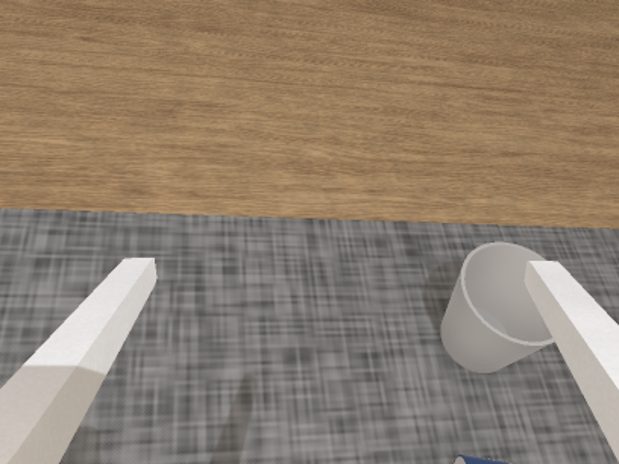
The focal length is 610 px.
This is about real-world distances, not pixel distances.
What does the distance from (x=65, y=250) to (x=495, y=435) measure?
0.374 metres

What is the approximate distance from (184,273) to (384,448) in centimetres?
21.2

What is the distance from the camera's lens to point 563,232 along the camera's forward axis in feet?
2.038

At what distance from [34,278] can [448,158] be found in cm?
141.4

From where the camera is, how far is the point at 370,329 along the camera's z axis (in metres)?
0.511

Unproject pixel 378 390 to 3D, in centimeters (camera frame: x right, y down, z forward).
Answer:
(5.5, 12.5, 48.0)

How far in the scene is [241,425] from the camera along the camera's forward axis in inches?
17.47

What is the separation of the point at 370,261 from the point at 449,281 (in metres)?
0.075

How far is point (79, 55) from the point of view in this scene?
5.564 feet

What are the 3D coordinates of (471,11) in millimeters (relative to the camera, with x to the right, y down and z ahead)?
(596, -814, 2229)

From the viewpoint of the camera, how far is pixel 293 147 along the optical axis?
1.641 meters

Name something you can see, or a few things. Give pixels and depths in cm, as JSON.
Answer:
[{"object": "cup", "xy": [498, 307], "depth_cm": 53.0}]

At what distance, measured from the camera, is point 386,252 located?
56.3 cm

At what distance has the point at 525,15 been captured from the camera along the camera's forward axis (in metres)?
2.286

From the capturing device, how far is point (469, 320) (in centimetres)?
45.3
